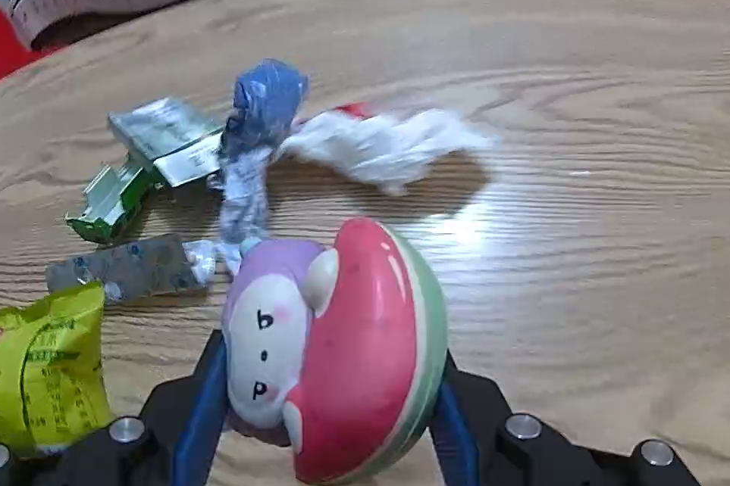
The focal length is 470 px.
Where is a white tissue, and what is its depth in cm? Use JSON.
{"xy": [388, 152], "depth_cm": 22.8}
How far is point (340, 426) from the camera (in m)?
0.09
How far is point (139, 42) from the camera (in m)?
0.41
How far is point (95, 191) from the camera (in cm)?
26.7
